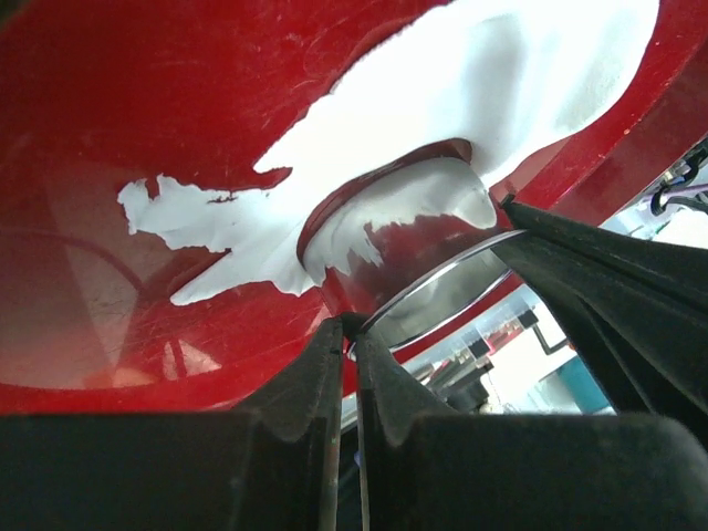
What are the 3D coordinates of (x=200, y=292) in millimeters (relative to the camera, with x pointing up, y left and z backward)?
(-8, 45, -139)

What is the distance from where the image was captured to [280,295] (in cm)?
17.2

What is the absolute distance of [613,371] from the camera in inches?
5.75

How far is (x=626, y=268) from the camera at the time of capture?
0.399ft

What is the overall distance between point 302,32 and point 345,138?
0.113ft

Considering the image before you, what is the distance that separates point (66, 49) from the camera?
0.063 m

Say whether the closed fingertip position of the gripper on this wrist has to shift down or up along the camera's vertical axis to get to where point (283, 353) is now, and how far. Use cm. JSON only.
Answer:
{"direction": "down", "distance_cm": 2.3}

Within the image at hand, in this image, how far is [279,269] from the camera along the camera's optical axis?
0.153 metres

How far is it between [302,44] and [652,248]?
97 millimetres

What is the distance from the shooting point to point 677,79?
0.203m

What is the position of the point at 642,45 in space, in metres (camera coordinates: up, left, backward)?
(0.061, -0.081, -0.133)

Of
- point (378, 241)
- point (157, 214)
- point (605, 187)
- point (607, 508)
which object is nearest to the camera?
point (607, 508)

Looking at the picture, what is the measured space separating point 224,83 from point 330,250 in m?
0.071

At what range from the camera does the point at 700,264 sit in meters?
0.111

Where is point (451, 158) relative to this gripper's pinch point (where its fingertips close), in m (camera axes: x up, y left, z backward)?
(0.053, -0.033, -0.002)

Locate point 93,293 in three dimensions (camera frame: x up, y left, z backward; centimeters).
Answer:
(-0.7, 6.1, -11.2)

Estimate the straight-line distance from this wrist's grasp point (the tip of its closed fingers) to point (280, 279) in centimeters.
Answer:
2.9

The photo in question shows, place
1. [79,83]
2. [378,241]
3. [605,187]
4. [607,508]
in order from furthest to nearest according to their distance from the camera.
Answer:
[605,187]
[378,241]
[79,83]
[607,508]

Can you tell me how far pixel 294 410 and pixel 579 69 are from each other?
121mm

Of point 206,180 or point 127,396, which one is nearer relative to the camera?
point 206,180

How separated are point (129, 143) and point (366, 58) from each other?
0.047 m

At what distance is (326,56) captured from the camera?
90mm

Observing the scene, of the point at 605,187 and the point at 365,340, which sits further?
the point at 605,187

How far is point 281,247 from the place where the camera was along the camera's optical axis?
14.2 centimetres

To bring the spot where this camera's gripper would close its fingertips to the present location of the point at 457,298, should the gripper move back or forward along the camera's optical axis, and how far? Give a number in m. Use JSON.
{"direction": "forward", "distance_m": 0.026}

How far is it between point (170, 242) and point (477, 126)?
90 millimetres
